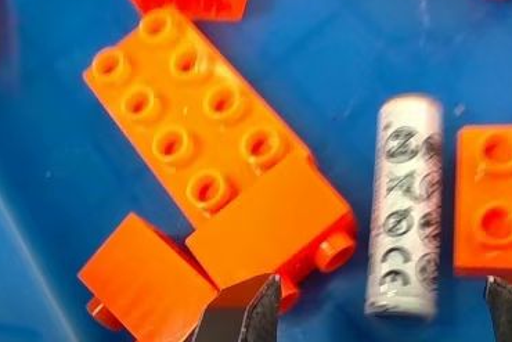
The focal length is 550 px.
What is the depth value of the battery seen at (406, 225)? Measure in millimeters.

It's about 112 mm away.

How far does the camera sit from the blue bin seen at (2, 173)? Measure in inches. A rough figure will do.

The camera is 6 in from the blue bin seen at (2, 173).

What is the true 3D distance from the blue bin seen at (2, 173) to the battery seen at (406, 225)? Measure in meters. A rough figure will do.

It's about 0.12 m.

